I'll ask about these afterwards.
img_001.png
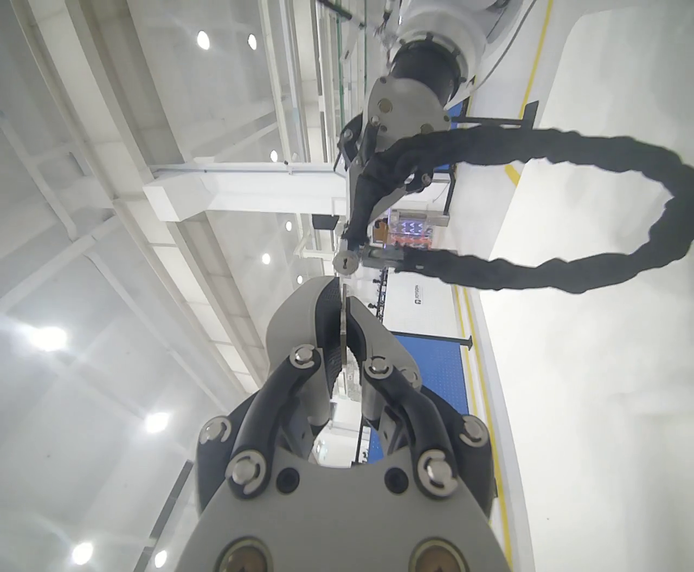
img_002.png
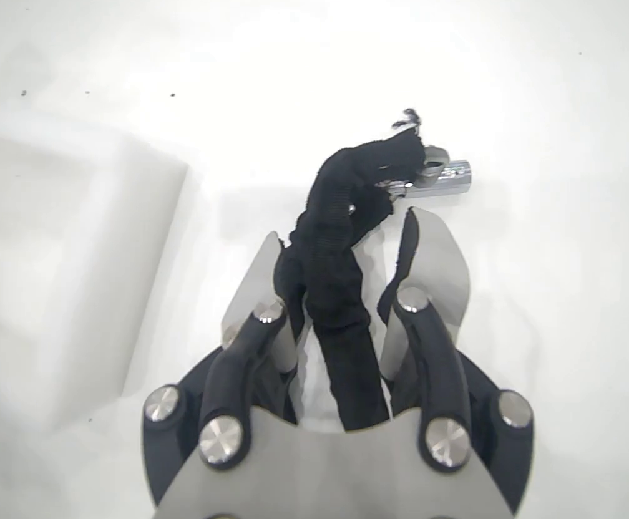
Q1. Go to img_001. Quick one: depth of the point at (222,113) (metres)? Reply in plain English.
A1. From the lens, the point at (222,113) is about 3.809 metres away.

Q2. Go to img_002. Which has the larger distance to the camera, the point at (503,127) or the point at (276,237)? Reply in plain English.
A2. Of the point at (503,127) and the point at (276,237), the more distant from the viewpoint is the point at (503,127).

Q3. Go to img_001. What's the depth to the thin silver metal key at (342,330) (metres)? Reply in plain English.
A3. The distance from the camera to the thin silver metal key at (342,330) is 0.121 metres.

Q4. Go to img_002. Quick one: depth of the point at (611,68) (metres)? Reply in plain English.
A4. The z-distance from the camera to the point at (611,68) is 0.147 metres.

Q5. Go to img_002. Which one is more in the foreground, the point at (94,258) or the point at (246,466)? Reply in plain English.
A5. Comparing the point at (94,258) and the point at (246,466), the smaller distance from the camera belongs to the point at (246,466).

